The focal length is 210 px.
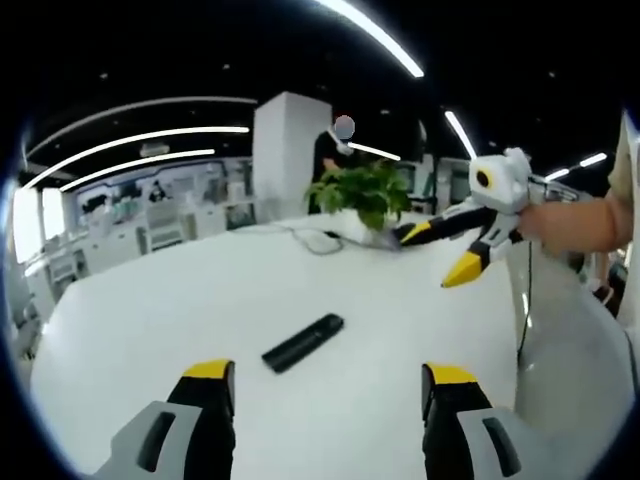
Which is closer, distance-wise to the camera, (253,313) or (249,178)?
(253,313)

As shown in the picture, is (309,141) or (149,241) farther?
(309,141)

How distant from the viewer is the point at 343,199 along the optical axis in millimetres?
678

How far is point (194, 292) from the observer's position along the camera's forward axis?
435 mm

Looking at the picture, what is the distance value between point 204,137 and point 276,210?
2.45 m

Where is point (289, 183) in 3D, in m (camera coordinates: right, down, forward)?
(-0.605, -1.098, 2.936)

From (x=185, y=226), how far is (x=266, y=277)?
2255 millimetres

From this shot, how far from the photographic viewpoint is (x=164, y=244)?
1.91 metres

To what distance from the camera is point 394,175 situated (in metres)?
0.69

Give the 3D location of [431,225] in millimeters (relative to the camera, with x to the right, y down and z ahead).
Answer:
(137, -44, 262)

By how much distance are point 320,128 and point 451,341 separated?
351.2cm

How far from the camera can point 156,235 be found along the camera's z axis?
71.34 inches

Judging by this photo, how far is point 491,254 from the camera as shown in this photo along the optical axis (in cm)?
18.3

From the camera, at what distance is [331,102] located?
3022 millimetres

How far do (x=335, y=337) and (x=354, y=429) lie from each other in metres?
0.16

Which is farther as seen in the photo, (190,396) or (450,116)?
(450,116)

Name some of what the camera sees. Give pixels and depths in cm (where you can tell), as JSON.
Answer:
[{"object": "black remote control", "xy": [302, 342], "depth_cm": 29.6}, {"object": "white table", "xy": [150, 309]}, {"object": "cable", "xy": [309, 240]}, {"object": "potted green plant", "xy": [363, 195], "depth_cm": 66.6}]

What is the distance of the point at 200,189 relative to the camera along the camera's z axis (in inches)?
125.63
